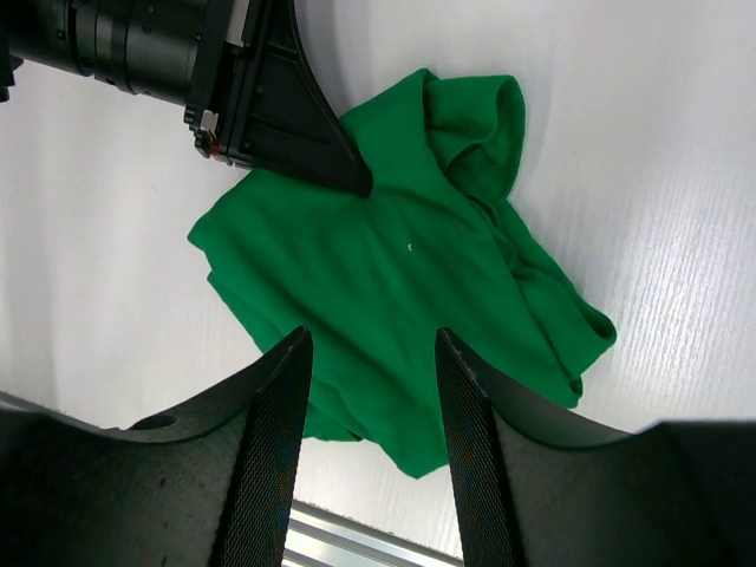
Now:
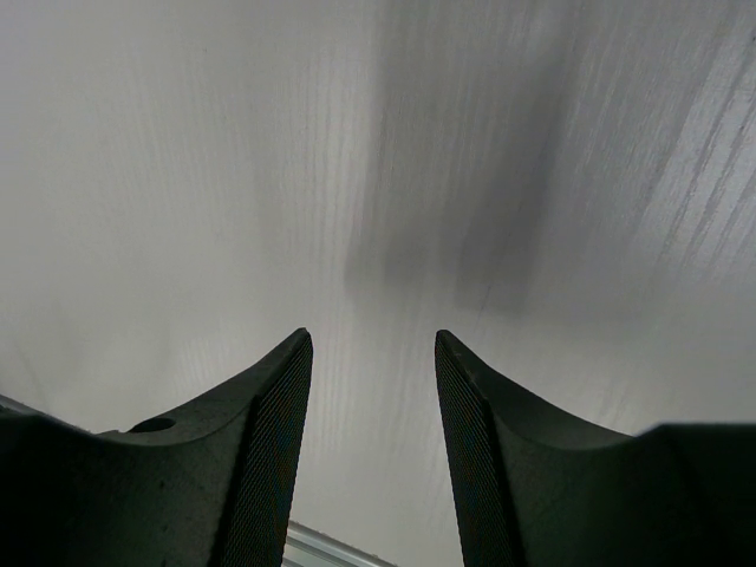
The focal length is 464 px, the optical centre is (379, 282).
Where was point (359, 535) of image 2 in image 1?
[379, 512]
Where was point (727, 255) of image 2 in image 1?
[586, 251]
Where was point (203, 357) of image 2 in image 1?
hidden
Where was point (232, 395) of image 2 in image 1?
on the gripper
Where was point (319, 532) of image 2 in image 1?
[345, 518]
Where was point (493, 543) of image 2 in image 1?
on the gripper
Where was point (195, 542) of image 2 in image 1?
on the gripper
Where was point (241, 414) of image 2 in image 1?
on the gripper
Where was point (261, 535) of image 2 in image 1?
on the gripper
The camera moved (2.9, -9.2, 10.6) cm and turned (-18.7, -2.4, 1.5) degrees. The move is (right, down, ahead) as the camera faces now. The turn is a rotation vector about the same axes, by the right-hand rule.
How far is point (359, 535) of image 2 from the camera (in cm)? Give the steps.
Match in image 1: (379, 512)
Lens distortion: small
Without the rotation = (379, 512) rotated by (18.7, 2.4, -1.5) degrees = (401, 344)
Parallax in y = 344 - 535 = -191 px
Pixels from centre = 344 - 282 = 62 px
Depth = (focal length × move down - pixels from centre × move ahead) / parallax = (464 × (-9.2) - 62 × 10.6) / (-191) = (-4268.8 - 657.2) / (-191) = -4926 / (-191) = 25.8 cm
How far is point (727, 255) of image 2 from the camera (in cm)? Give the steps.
Match in image 1: (586, 251)
Lens distortion: small
Without the rotation = (586, 251) rotated by (18.7, 2.4, -1.5) degrees = (625, 81)
Parallax in y = 81 - 255 = -174 px
Pixels from centre = 81 - 282 = -201 px
Depth = (focal length × move down - pixels from centre × move ahead) / parallax = (464 × (-9.2) - (-201) × 10.6) / (-174) = (-4268.8 - (-2130.6)) / (-174) = -2138.2 / (-174) = 12.3 cm
